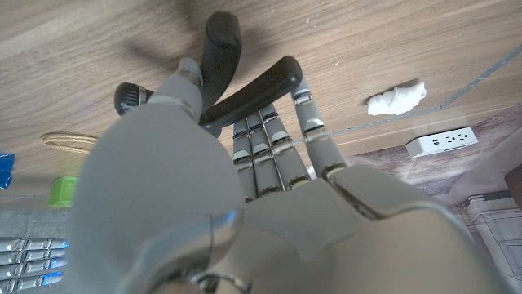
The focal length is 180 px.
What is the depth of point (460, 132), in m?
0.519
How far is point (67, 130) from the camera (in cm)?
25.2
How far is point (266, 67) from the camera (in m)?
0.200
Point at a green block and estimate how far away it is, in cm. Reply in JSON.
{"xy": [64, 184], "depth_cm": 39.0}
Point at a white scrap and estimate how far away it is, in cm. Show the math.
Location: (397, 100)
Opposite edges: (393, 90), (400, 112)
Size in the image = √((400 - 393)² + (112 - 90)²) = 23 px
True size ≈ 3.3 cm
Distance from the camera = focal length × true size / size in the image = 180 × 3.3 / 23 = 25.8 cm
